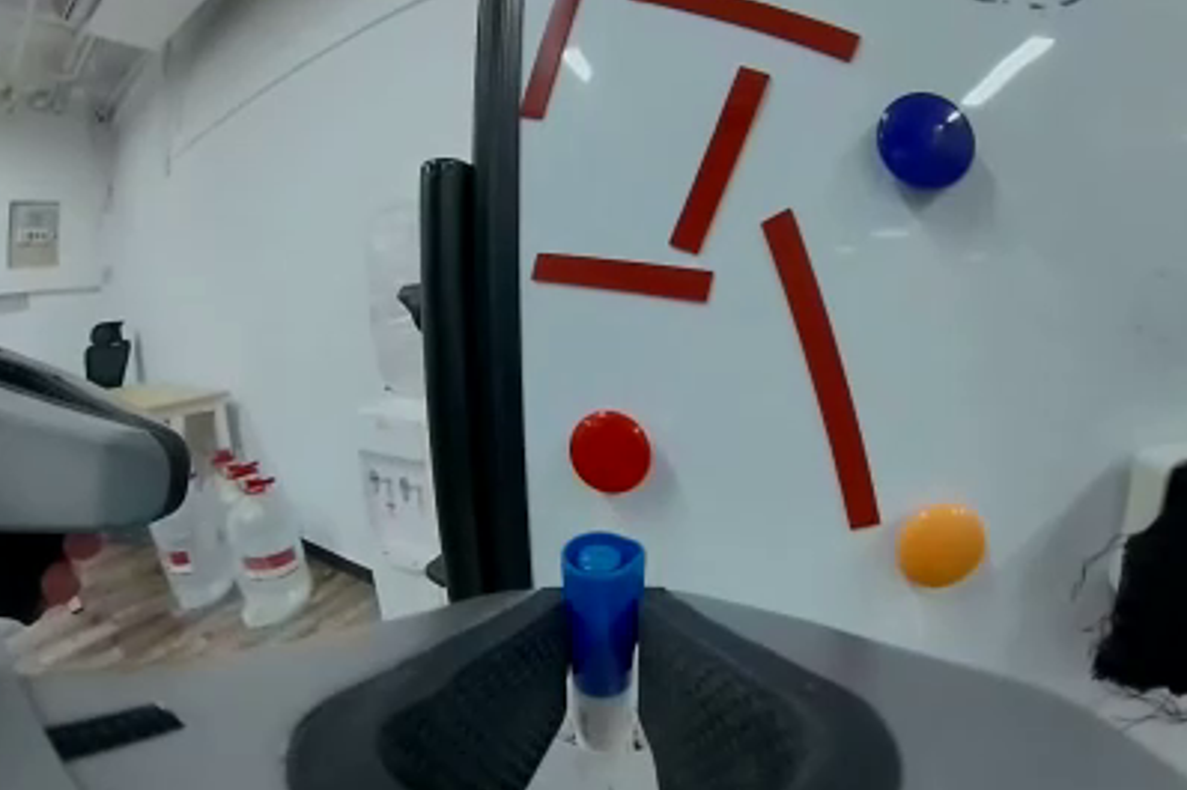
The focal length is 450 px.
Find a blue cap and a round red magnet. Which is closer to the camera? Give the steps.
Blue cap: pixel (600, 618), depth ~ 10.0 cm
Round red magnet: pixel (609, 454), depth ~ 15.3 cm
Comparison: 10.0 < 15.3
Closer to the camera: blue cap
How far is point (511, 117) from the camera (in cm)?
15.6
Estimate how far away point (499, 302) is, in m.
0.166
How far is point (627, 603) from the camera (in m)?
0.101
